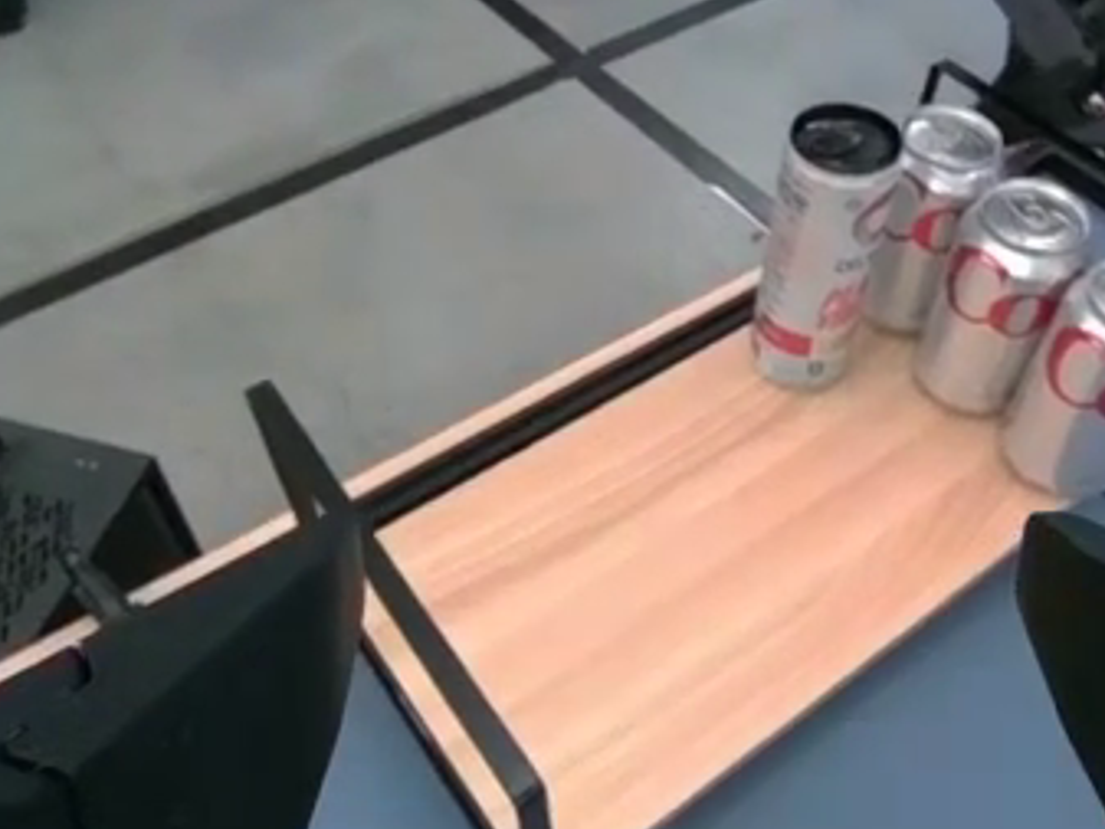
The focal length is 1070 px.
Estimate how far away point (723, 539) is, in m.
0.547
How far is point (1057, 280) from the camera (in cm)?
52.2
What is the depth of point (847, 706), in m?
0.534
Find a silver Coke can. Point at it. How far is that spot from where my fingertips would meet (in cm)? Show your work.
Where the fingertips would meet: pixel (691, 563), depth ≈ 11.0 cm
Silver Coke can: pixel (1018, 257), depth ≈ 52.7 cm
Forward = object depth − fingertip depth = 52.7 − 11.0 = 41.7 cm
Right of the fingertips ≈ 20.1 cm
Down from the fingertips ≈ -7.9 cm
Total distance = √(forward² + right² + down²) = √(41.7² + 20.1² + (-7.9)²) = 47.0 cm
